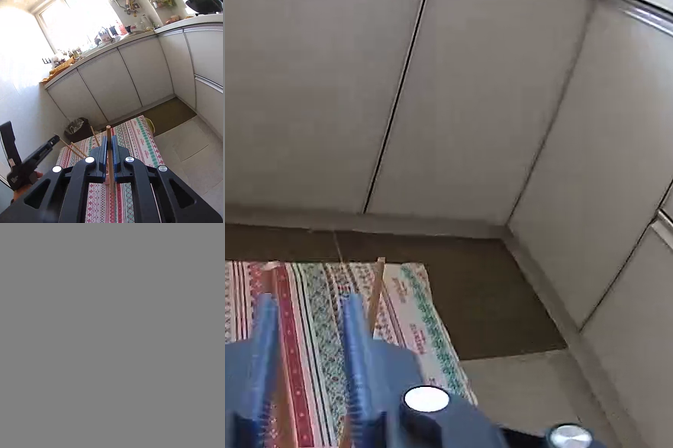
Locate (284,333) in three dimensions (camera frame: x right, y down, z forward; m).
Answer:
(-0.158, 0.110, 0.435)

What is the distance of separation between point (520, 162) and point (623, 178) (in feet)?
1.00

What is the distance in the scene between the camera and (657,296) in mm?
821

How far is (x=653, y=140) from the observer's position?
841mm

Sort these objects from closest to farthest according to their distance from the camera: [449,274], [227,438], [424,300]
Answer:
[227,438] < [424,300] < [449,274]

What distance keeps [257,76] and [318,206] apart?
0.34 meters

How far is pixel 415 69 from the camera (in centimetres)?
89.5

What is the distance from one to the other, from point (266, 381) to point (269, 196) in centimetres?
93.1

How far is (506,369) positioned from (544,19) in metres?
0.73

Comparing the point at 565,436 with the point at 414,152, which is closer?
the point at 565,436

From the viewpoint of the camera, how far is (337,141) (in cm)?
92.5

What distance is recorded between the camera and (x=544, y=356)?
3.349 feet

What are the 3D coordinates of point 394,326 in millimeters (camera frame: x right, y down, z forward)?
(-56, 111, 501)

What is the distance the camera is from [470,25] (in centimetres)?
88.2

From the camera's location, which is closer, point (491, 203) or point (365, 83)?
point (365, 83)

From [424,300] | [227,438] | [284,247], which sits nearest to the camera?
[227,438]

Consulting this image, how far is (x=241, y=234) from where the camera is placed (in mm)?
965

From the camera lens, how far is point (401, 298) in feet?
1.76

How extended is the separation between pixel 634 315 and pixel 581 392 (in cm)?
22.4

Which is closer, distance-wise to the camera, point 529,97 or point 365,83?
point 365,83

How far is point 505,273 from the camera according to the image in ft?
4.00

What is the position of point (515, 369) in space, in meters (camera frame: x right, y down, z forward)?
(0.152, 0.303, 0.962)

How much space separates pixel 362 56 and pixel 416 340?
56.7 centimetres
